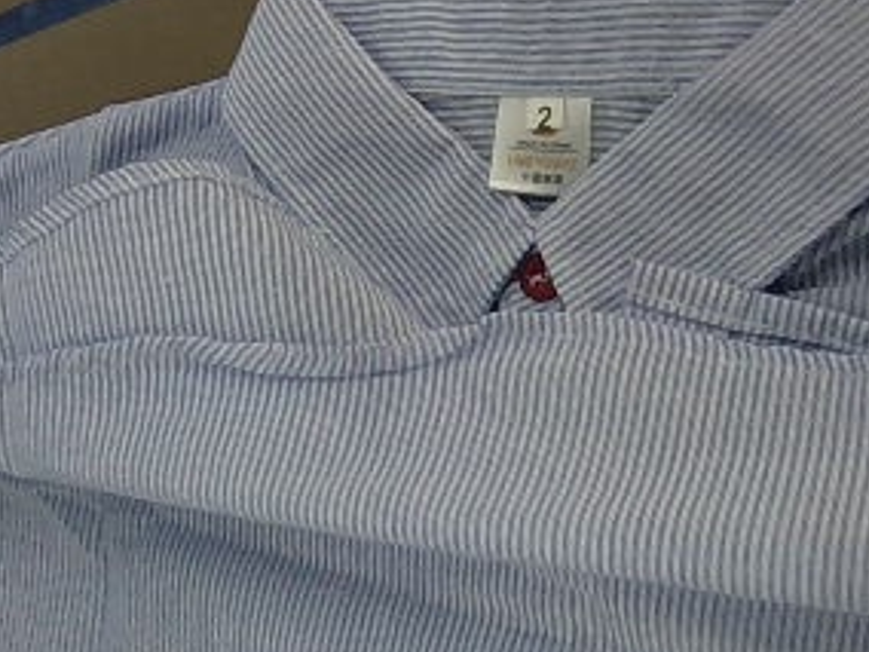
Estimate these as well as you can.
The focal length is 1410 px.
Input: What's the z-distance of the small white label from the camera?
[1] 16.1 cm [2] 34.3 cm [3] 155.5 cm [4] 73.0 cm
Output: 2
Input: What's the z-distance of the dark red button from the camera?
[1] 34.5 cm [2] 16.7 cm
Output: 1
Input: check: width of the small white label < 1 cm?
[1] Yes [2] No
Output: 2
